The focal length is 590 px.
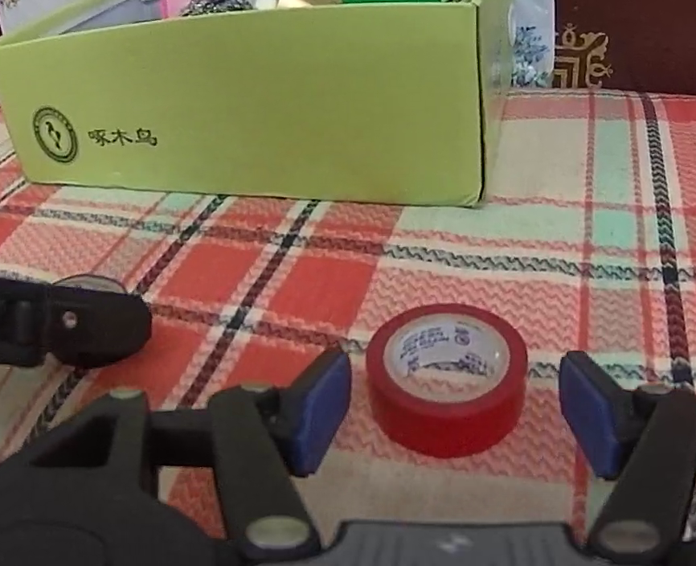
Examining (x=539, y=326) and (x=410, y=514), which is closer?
(x=410, y=514)

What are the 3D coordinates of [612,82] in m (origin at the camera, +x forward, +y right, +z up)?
(0.338, 0.166, 0.126)

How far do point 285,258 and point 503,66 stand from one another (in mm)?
149

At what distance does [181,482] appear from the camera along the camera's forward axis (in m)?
0.152

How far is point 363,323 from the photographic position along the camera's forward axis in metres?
0.207

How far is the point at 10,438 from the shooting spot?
0.594 ft

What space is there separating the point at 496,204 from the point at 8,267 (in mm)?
237

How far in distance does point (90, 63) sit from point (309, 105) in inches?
4.61

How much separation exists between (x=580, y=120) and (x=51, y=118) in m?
0.290

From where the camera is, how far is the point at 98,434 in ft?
0.287

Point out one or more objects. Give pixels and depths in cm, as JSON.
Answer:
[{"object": "red tape roll", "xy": [446, 379], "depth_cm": 17.6}]

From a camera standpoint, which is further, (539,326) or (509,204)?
(509,204)

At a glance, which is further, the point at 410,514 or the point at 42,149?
the point at 42,149

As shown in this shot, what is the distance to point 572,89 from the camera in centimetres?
33.9

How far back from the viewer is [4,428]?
185mm

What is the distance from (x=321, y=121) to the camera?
0.788ft

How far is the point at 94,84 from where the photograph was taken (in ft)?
0.869

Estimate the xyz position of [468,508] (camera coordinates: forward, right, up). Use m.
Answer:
(0.148, 0.029, -0.060)
